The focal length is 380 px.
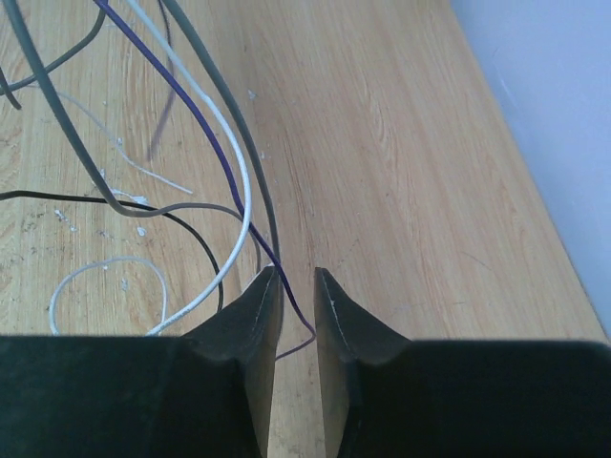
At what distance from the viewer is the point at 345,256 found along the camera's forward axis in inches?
12.93

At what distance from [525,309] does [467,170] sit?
0.565 feet

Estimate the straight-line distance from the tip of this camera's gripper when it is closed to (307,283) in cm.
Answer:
15.6

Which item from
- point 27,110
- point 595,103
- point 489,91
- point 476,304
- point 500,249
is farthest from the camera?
point 489,91

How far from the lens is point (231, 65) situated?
1.182 feet

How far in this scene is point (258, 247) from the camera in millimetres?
297

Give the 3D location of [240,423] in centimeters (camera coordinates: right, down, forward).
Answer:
(-1.1, 3.2, 6.3)

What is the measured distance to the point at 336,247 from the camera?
328 mm

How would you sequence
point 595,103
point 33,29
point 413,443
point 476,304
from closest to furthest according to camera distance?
point 413,443 → point 33,29 → point 476,304 → point 595,103

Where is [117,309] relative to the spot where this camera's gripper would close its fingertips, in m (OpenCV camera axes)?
(-0.116, 0.032, 0.089)

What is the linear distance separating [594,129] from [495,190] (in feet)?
0.506

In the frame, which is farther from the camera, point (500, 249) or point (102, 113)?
point (500, 249)

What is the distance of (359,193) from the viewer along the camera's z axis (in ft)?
1.197

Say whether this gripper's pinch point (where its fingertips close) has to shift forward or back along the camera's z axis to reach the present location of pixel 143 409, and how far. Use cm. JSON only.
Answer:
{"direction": "back", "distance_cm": 11.5}

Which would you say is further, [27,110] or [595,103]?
[595,103]

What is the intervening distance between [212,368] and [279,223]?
10.63 inches

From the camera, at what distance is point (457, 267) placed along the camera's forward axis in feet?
1.253

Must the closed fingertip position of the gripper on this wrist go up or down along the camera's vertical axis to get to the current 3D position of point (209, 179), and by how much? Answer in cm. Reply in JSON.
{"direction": "up", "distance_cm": 5.9}

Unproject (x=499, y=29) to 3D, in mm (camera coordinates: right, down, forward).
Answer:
(298, -314, 576)

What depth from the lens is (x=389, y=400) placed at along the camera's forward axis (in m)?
0.030

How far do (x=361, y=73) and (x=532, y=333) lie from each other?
1.127 feet

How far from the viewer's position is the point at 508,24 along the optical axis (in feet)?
1.849

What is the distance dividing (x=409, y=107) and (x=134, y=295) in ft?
1.213

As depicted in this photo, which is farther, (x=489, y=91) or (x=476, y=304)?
(x=489, y=91)

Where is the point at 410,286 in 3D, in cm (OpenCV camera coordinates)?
(9.4, 5.1, 34.6)

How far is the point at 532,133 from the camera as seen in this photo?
0.540 m

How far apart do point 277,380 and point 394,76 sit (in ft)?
1.259
